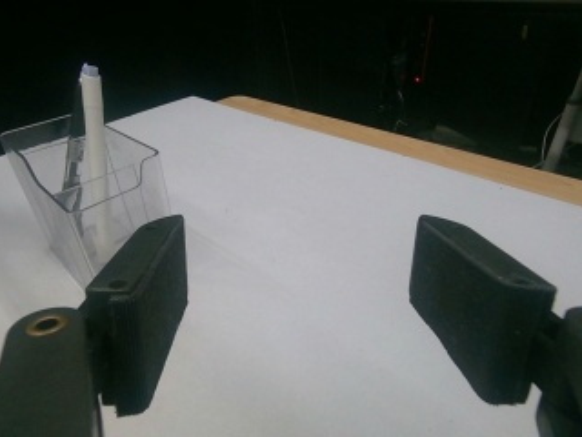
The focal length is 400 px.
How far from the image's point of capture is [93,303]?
66 millimetres

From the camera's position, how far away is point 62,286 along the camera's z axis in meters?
0.278

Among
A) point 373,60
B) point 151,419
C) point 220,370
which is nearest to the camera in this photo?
point 151,419

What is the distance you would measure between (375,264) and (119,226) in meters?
0.181

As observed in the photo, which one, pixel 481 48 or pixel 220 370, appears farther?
pixel 481 48

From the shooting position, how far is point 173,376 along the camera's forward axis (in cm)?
21.8

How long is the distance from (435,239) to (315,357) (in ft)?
0.518

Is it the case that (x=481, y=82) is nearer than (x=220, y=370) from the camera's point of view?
No

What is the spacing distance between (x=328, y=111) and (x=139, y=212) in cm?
149.8

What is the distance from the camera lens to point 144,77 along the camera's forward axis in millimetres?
1216

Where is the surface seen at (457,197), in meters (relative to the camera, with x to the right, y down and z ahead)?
(0.149, -0.019, 0.370)

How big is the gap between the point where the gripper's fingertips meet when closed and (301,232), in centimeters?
22.1

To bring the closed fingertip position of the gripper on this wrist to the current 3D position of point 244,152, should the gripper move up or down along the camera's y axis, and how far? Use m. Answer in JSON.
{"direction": "up", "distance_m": 0.088}

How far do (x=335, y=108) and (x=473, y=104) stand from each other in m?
0.636

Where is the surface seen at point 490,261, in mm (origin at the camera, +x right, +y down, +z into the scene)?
(38, 8, 78)

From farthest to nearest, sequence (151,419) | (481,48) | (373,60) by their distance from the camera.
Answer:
(481,48) > (373,60) > (151,419)

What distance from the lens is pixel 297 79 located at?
1561mm

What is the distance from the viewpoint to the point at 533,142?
1672 mm

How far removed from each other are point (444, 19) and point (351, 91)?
59.8cm

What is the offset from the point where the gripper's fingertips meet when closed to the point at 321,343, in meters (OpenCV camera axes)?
(0.018, 0.066, 0.125)

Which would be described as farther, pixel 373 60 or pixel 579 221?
pixel 373 60

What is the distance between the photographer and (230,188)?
398 mm

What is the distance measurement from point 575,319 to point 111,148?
11.08 inches

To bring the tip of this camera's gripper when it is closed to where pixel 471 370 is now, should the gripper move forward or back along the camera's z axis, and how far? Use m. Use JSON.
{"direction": "back", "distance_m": 0.032}

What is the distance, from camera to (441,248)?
0.296 ft

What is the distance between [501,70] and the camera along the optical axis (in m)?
1.628

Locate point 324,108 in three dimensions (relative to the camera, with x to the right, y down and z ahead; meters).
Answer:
(0.134, -0.450, 1.633)
